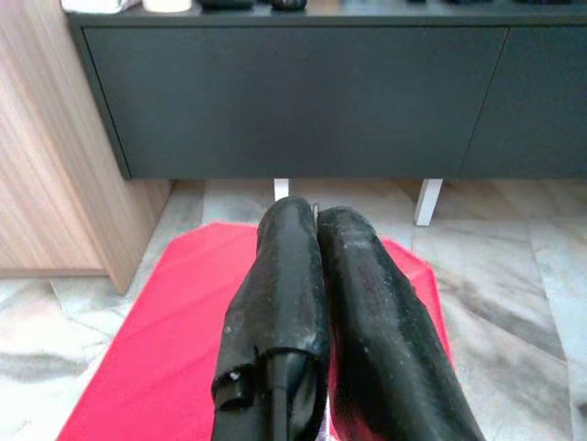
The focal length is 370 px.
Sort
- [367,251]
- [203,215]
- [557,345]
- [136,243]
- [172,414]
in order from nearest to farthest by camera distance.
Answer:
[367,251], [172,414], [557,345], [136,243], [203,215]

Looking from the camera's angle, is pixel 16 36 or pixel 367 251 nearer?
pixel 367 251

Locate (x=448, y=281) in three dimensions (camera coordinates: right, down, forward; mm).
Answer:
(381, 159, 922)

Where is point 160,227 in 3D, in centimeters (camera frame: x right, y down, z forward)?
(-38.3, 3.0, 107.5)

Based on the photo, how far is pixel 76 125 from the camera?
69.4 centimetres

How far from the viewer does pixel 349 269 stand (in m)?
0.065

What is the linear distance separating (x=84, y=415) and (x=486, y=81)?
0.805 meters

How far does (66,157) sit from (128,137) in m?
0.159

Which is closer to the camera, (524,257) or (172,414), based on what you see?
(172,414)

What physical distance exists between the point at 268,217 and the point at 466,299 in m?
0.917

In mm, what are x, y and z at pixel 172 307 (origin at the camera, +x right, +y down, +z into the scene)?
(-101, 76, 314)

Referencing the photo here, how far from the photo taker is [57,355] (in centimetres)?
77.3

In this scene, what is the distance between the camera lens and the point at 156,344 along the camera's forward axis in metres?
0.286

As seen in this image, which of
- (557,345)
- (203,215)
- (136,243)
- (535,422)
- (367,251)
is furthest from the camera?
(203,215)

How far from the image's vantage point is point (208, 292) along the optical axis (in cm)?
32.6

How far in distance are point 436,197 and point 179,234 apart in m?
0.711

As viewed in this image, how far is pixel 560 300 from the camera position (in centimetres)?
87.3

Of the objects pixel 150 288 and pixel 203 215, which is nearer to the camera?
pixel 150 288

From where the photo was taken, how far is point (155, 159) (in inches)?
32.92

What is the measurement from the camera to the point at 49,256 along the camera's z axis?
80.5 cm

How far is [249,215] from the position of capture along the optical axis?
111.4 cm

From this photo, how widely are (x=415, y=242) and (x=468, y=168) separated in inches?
10.26

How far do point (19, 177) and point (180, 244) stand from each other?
0.484m
